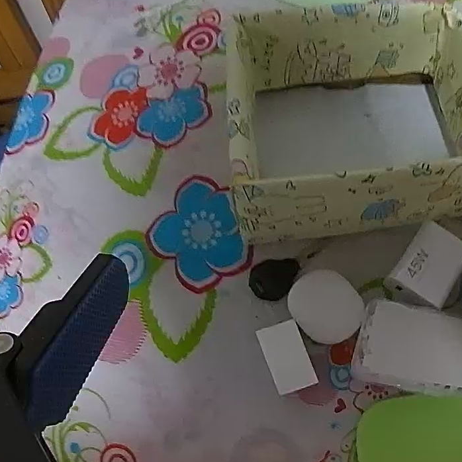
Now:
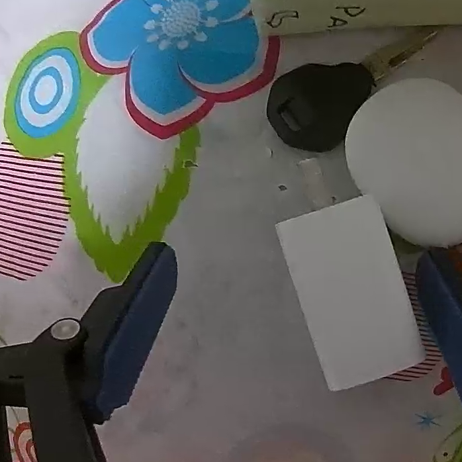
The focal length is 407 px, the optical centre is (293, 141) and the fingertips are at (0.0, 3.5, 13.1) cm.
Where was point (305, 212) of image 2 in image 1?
[268, 326]
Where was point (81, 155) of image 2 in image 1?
[151, 300]
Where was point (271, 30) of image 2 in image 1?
[250, 243]
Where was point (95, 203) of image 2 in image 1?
[162, 324]
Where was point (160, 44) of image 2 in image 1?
[192, 245]
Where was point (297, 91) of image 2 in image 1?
[263, 276]
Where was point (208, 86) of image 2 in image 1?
[219, 268]
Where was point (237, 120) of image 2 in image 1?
[234, 285]
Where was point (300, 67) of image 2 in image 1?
[264, 261]
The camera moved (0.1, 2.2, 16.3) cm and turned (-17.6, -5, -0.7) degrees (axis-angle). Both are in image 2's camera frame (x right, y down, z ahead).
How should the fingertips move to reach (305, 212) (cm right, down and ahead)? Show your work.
Same point in image 1: (268, 326)
Lens distortion: too large to triangulate
Depth ≈ 13.2 cm
Right of the camera = (x - centre x) * depth / focal length = (305 - 293) * 13.2 / 407 = 0.4 cm
Down from the camera = (y - centre y) * depth / focal length = (212 - 141) * 13.2 / 407 = 2.3 cm
Offset = (right, down, depth) - fingertips = (0.4, 2.3, 13.2) - (0.0, 3.5, 13.1) = (0.4, -1.2, 0.1) cm
Between the fingers? maybe
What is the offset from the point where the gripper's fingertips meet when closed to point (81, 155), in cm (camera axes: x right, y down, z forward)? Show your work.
Same point in image 1: (151, 300)
Lens distortion: large, but it mostly cancels out here
With the camera's turn undone = (151, 300) rotated by (17.6, 5, 0.7) degrees = (197, 164)
Disparity in x = 197 - 81 = 116 px
Pixels from centre = 197 - 293 = -96 px
Depth = (focal length * move right - pixels from centre * move ahead) / disparity = (407 * 0.1 - (-96) * 16.3) / 116 = (40.7 - (-1564.8)) / 116 = 1605.5 / 116 = 13.8 cm
Right of the camera ≈ -8.0 cm
Down from the camera ≈ 0.5 cm
Offset = (right, down, depth) - fingertips = (-8.0, 0.5, 13.8) - (0.0, 3.5, 13.1) = (-8.0, -3.0, 0.7) cm
Between the fingers? no
